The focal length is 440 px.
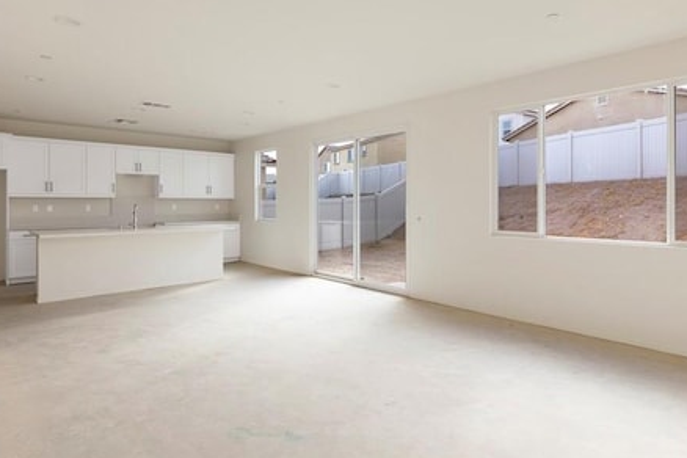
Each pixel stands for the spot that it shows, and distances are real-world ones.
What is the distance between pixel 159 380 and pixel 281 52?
2831 mm

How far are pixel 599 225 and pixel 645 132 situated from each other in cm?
95

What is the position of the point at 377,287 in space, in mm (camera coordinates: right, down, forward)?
(521, 827, 6394)

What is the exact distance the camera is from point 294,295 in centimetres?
617

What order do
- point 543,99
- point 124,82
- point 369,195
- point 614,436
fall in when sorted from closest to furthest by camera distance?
point 614,436, point 543,99, point 124,82, point 369,195

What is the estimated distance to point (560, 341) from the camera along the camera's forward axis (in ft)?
12.9

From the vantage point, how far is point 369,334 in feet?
14.3

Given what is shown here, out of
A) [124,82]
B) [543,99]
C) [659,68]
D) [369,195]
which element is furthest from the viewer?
[369,195]

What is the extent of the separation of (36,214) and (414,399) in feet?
24.6

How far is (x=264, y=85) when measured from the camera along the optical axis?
513cm

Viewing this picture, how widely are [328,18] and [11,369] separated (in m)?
3.57

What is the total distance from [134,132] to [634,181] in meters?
8.43

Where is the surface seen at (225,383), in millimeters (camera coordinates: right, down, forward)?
(-808, 1077, 3331)

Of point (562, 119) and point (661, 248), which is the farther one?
point (562, 119)

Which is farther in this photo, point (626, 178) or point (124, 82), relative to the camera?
point (124, 82)

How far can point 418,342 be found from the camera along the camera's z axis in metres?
4.05

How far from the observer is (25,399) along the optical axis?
321cm

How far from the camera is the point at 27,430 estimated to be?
2.79 meters

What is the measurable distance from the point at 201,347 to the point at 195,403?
3.77ft

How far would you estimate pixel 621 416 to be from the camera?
2567mm

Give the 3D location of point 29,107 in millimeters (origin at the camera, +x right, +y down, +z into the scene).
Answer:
(-4399, -1755, 6712)

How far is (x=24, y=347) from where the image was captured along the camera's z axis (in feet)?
14.1
